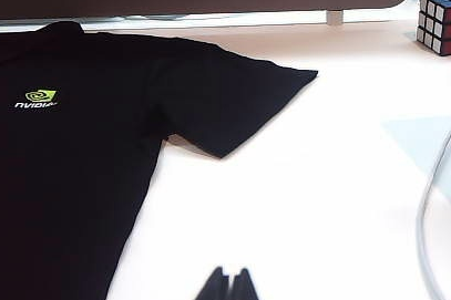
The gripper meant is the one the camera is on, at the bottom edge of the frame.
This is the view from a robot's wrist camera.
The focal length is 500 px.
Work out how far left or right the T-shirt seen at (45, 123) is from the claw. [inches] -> Left: 8.3 in
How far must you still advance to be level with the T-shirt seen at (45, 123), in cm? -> About 31.0 cm
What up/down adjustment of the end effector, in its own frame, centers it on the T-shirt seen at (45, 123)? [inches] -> Down: 7.1 in
